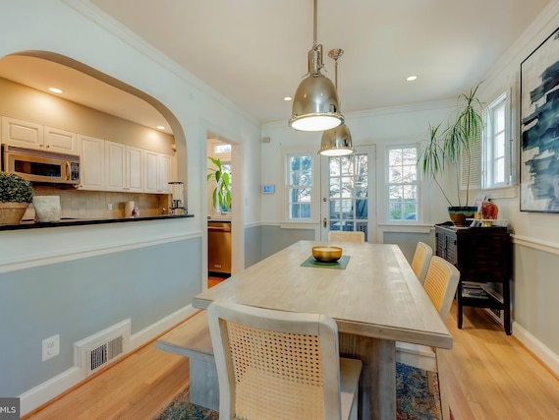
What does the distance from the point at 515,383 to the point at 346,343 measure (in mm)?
1511

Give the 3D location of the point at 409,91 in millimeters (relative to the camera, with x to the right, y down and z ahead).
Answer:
(1588, -1452, 3504)

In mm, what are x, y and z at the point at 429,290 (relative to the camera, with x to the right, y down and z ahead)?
(914, 493, 1745)

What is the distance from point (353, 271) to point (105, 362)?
6.20ft

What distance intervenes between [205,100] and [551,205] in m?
3.23

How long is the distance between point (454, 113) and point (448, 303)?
329cm

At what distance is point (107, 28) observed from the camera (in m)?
1.98

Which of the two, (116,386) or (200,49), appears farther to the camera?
(200,49)

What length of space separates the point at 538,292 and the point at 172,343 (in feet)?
8.85

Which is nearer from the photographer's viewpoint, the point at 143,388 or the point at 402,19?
the point at 143,388

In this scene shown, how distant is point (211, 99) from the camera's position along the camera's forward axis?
10.8ft

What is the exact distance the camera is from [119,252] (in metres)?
2.12

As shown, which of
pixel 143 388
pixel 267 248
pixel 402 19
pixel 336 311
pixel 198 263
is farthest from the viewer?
pixel 267 248

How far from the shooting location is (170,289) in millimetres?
2662

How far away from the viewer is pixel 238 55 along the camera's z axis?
2.56 m

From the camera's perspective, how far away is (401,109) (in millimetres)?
4007

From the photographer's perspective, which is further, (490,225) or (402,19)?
(490,225)

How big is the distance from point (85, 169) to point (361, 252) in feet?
12.4

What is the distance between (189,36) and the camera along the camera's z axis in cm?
225

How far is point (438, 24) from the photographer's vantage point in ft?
7.16

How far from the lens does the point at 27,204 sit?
59.0 inches

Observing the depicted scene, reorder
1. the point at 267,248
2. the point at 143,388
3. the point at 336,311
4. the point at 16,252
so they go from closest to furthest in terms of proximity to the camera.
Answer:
the point at 336,311
the point at 16,252
the point at 143,388
the point at 267,248

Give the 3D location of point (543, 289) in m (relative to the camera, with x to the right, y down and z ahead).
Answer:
(1.99, 0.60, 2.20)
